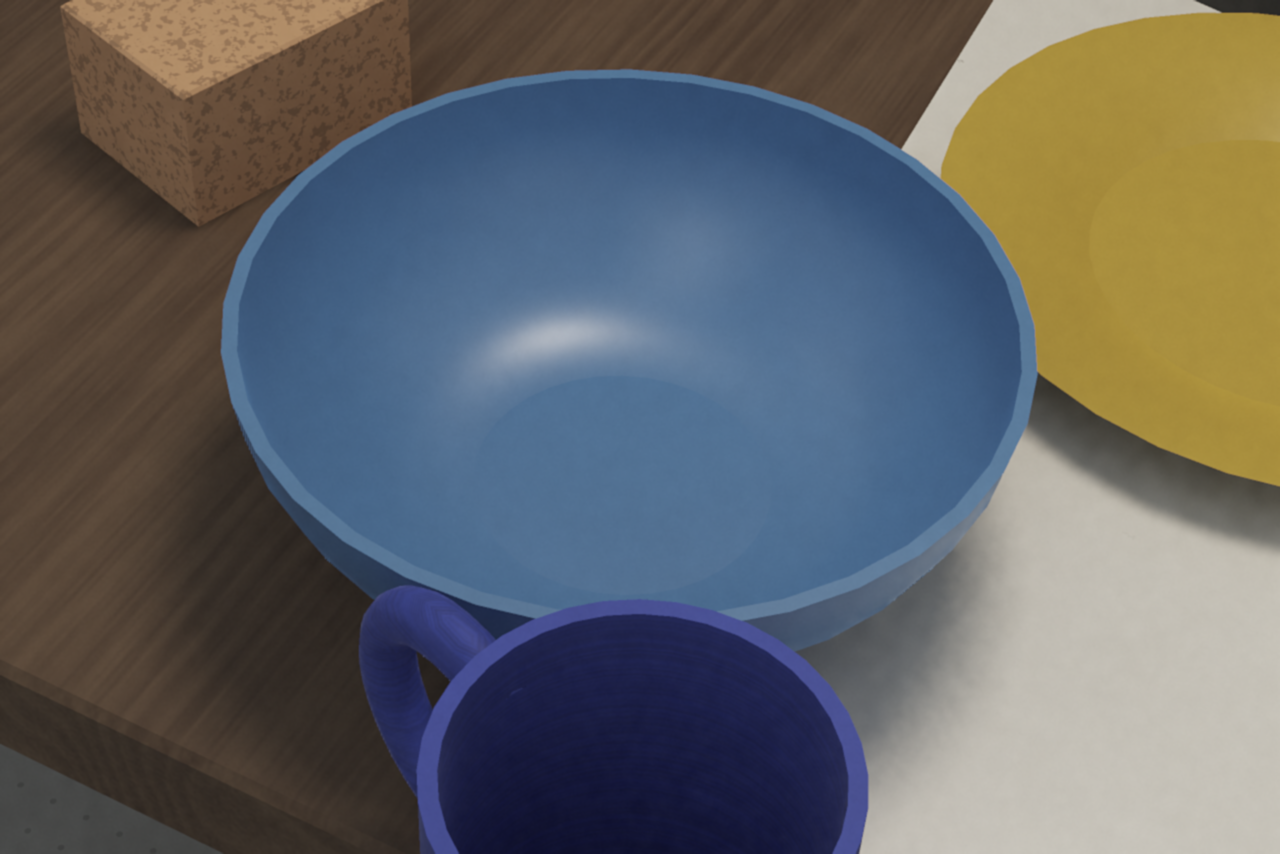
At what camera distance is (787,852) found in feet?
1.240

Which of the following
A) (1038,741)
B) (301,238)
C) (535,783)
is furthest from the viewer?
(301,238)

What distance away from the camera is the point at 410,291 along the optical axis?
0.494 metres

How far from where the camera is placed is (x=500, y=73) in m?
0.582

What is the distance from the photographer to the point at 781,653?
1.156 feet

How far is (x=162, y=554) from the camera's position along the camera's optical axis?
1.523ft

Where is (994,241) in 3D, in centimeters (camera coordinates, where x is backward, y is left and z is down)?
(-46.5, -7.2, -3.8)

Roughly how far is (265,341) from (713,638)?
0.140m

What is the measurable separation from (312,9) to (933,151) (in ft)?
0.513

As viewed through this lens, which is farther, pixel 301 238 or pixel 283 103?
pixel 283 103

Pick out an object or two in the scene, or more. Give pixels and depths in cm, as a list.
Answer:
- box (232, 88): 51.7 cm

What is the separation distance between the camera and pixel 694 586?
1.504 ft

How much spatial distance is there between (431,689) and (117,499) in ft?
0.273

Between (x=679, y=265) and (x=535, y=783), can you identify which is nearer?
(x=535, y=783)

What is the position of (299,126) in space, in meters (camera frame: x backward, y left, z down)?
(-0.541, 0.081, -0.071)

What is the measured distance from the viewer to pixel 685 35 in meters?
0.597

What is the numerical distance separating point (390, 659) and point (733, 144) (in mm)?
167

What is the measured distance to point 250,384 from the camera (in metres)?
0.441
